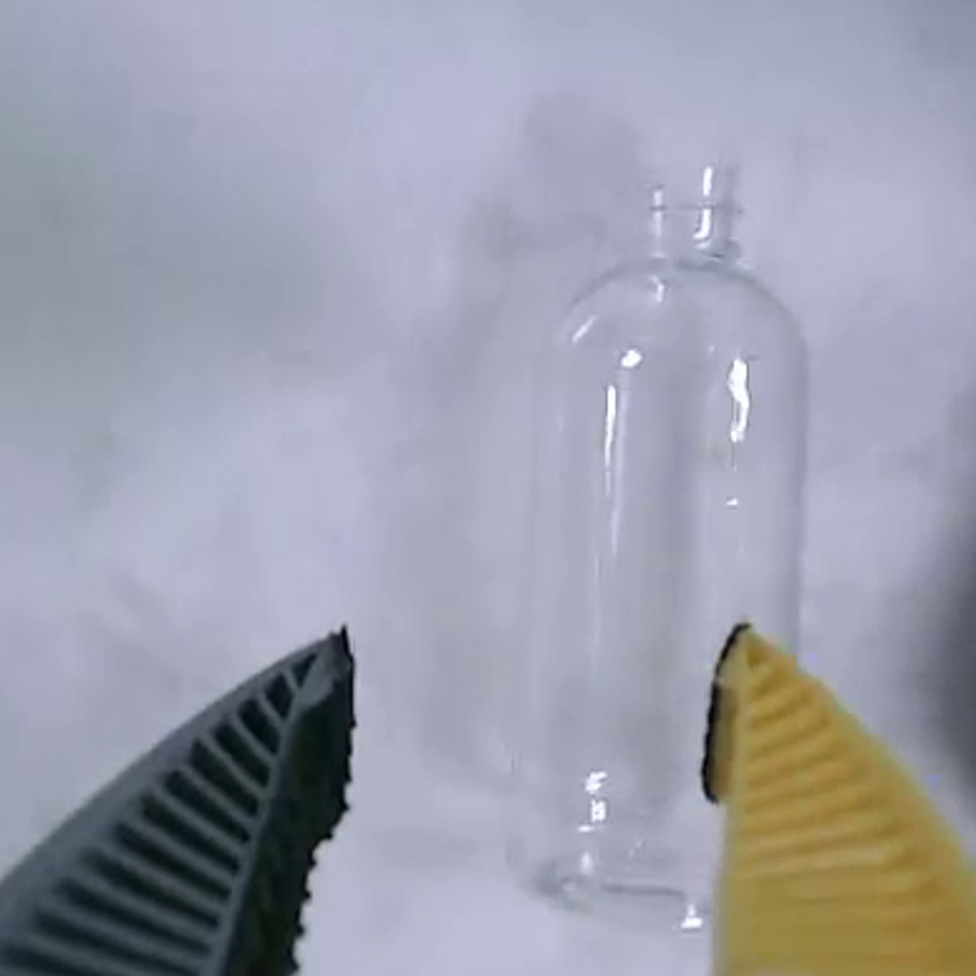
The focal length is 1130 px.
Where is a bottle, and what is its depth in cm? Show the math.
Position in the image: (667, 508)
Edge pixels: (637, 921), (688, 204)
Apparent size = √((688 − 637)² + (921 − 204)²) = 719 px
Real size ≈ 12.5 cm
Distance from the camera = focal length × real size ÷ apparent size = 1130 × 12.5 ÷ 719 = 19.6 cm
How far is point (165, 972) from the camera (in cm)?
8.2
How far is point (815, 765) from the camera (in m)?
0.105
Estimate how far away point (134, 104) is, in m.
0.189
